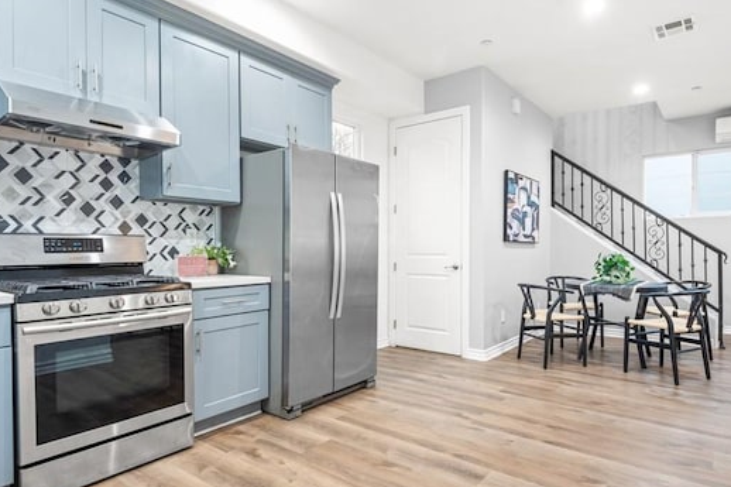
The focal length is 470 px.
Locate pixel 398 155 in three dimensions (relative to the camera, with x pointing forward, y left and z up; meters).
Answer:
(5.20, -0.37, 0.97)

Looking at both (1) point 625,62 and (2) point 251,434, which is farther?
(1) point 625,62

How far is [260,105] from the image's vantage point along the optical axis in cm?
344

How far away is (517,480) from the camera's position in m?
2.25

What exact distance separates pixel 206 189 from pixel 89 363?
1254mm

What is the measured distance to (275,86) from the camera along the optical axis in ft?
11.6

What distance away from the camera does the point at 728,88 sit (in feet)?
16.5

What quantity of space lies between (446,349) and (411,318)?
1.67 ft

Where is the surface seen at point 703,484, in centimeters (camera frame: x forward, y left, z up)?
(218, -159, -113)

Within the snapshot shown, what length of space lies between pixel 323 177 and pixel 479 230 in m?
1.99

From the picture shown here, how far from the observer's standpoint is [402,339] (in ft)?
17.0

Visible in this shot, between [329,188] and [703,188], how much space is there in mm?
5572

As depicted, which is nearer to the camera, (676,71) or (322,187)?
(322,187)

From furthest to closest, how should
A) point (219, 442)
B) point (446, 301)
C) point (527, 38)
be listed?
point (446, 301) → point (527, 38) → point (219, 442)

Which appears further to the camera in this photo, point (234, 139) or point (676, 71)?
point (676, 71)

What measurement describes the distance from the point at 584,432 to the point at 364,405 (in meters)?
1.42

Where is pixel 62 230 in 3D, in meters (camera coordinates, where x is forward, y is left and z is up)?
(2.74, 1.69, 0.07)

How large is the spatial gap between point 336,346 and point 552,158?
4527 millimetres

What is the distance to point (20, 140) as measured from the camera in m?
2.55

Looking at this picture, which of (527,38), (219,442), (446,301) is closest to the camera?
(219,442)

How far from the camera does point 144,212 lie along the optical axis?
315 cm

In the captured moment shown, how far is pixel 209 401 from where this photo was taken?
2840 millimetres

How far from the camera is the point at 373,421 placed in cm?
304
